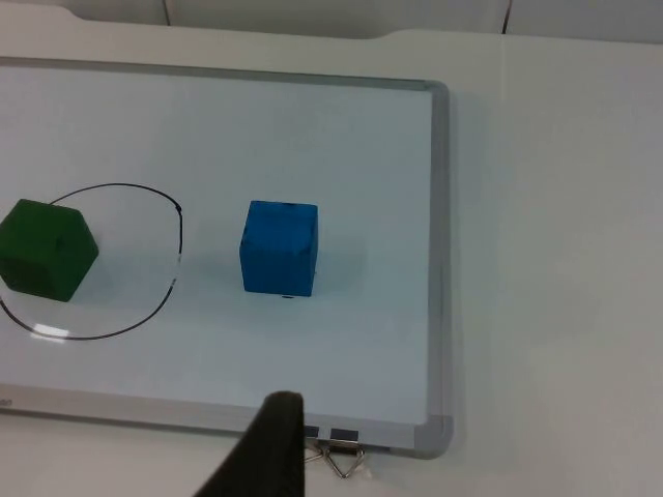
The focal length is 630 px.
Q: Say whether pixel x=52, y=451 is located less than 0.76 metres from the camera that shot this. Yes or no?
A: Yes.
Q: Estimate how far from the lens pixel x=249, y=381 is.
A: Roughly 0.421 metres.
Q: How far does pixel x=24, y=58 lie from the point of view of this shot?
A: Roughly 0.668 metres.
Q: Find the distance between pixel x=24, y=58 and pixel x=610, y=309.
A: Roughly 0.616 metres.
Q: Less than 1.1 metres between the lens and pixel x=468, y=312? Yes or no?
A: Yes.
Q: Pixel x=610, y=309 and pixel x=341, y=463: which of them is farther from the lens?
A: Pixel x=610, y=309.
